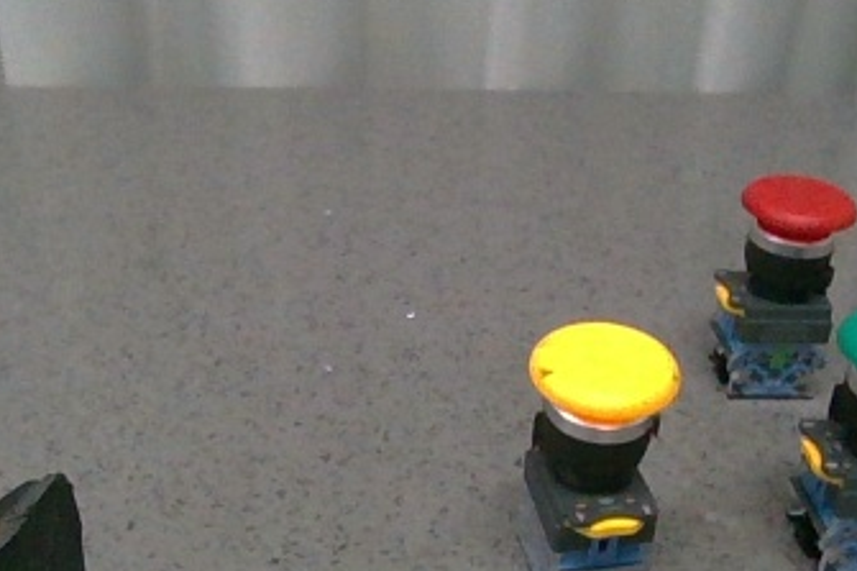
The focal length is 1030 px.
If this image were shown on a transparent display and viewed from its front, is the yellow cap @ x=607, y=372 to the left or right of the red-capped button @ x=794, y=206? Answer: Left
Cutting the print down the middle and keeping only the right piece, would you still have most of the yellow cap @ x=607, y=372? Answer: Yes
Coming at the red-capped button @ x=794, y=206 from the side nearest the gripper: is that from the right or left in the image? Answer: Left
